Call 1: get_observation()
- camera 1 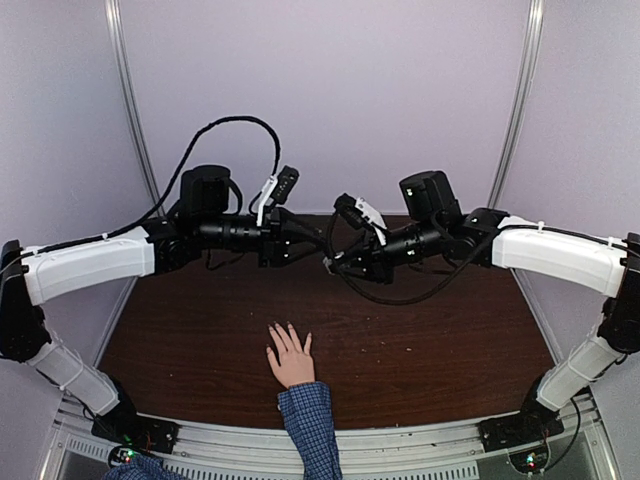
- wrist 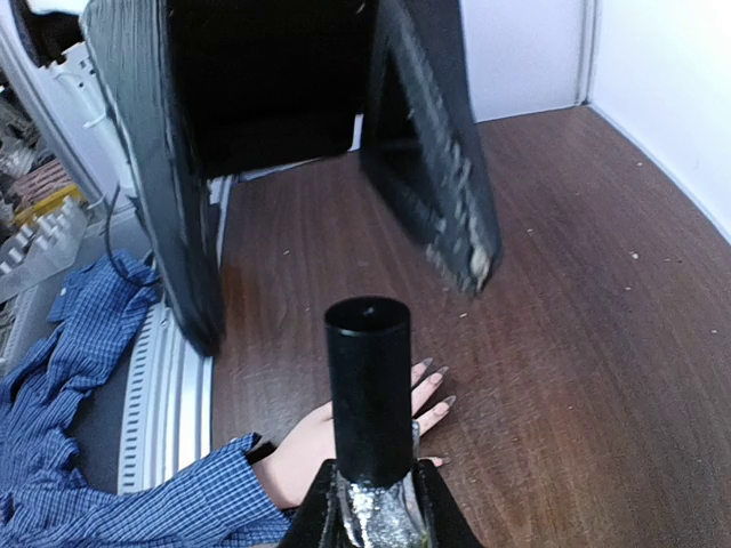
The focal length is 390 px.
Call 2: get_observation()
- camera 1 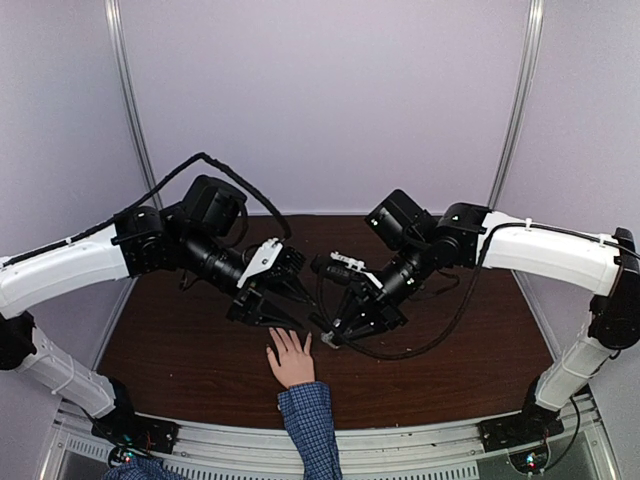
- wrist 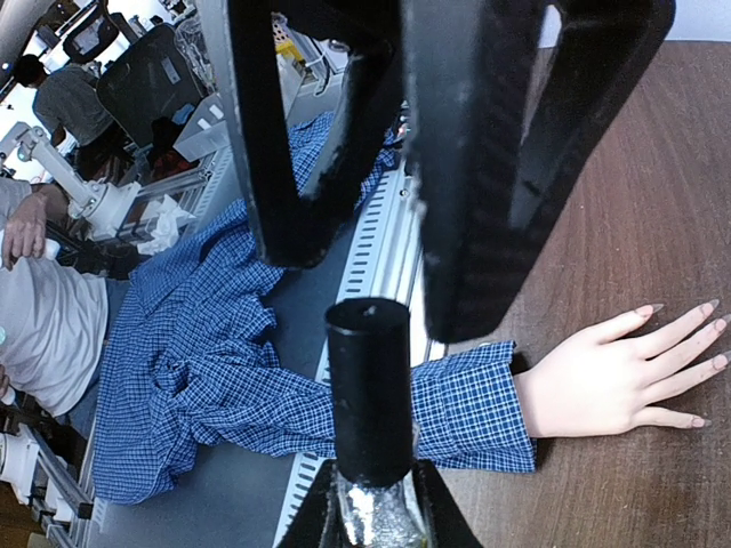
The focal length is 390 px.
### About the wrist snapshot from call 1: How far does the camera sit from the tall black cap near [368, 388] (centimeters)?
Approximately 6.0 cm.

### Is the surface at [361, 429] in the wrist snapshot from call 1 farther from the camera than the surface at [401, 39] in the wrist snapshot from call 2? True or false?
False.

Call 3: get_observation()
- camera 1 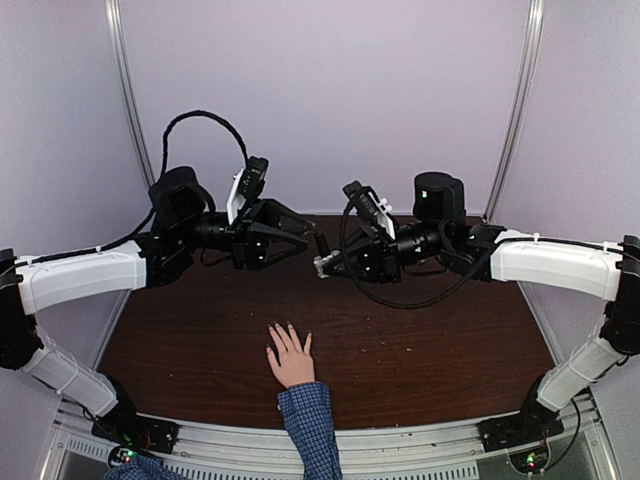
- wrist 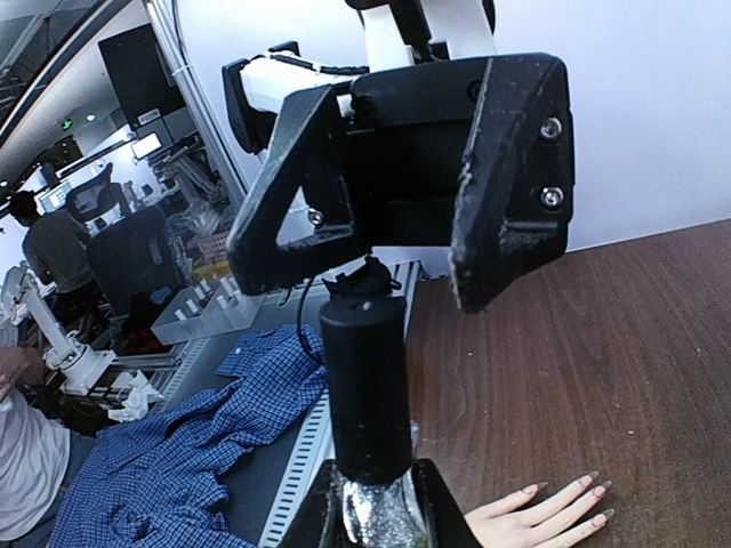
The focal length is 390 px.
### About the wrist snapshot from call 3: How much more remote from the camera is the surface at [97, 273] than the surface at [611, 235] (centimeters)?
Approximately 73.8 cm.

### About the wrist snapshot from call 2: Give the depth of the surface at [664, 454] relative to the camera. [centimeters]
Approximately 21.2 cm.

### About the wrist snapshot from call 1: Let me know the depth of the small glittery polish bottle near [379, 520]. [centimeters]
Approximately 6.5 cm.

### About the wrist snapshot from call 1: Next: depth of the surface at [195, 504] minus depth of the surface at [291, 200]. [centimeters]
Approximately -31.7 cm.

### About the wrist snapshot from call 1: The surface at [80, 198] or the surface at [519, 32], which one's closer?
The surface at [519, 32].

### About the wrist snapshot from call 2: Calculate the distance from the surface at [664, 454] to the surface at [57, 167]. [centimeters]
Approximately 114.4 cm.

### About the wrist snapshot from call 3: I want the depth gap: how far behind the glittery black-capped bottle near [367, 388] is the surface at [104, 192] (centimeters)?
Approximately 114.9 cm.

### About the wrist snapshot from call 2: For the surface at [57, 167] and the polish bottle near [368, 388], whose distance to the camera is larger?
The surface at [57, 167].

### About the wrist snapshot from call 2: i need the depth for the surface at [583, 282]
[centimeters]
Approximately 30.8 cm.

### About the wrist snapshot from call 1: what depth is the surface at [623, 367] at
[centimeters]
Approximately 32.6 cm.

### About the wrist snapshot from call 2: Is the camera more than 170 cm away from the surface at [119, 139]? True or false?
True.

